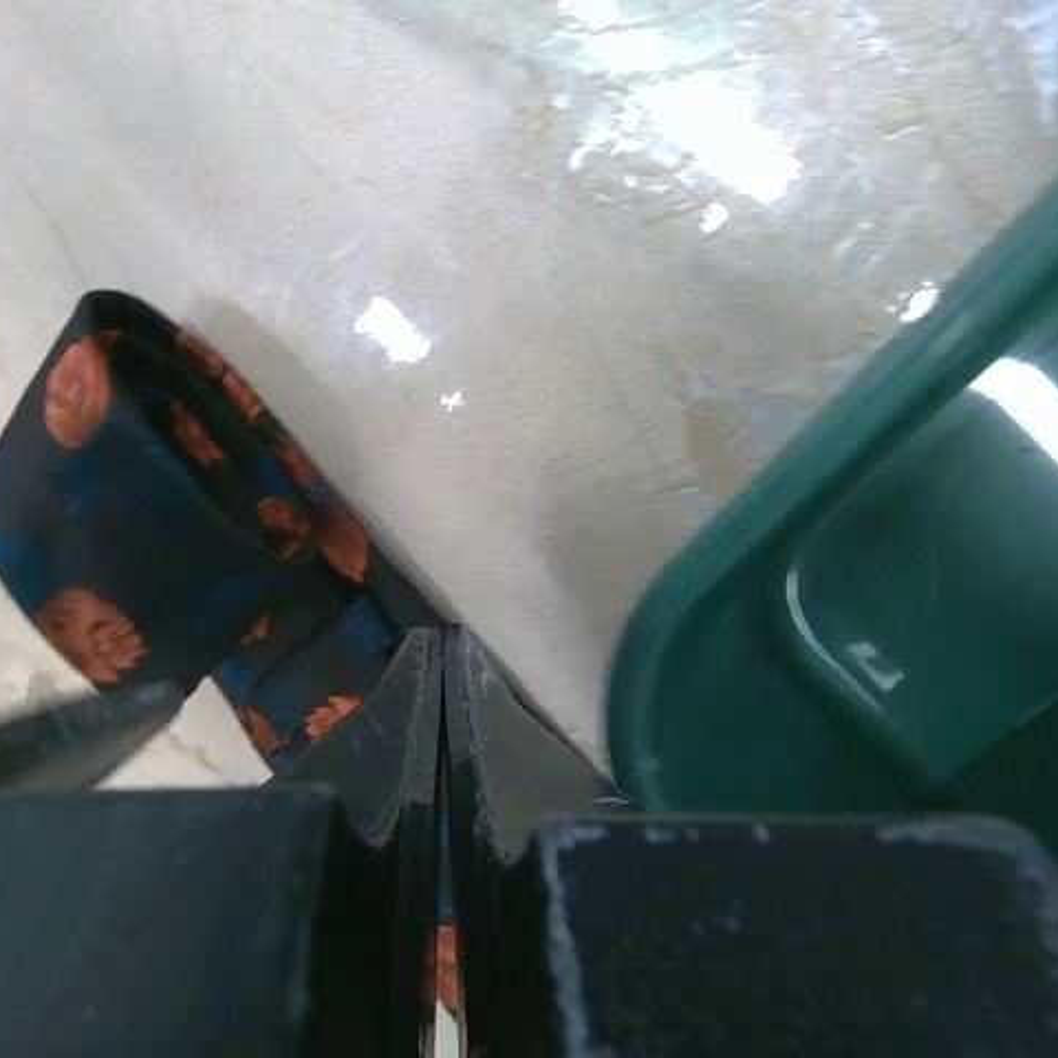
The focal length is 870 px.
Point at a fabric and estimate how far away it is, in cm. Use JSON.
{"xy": [157, 523], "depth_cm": 17.4}
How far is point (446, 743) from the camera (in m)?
0.097
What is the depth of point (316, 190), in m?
0.201
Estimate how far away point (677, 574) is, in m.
0.094
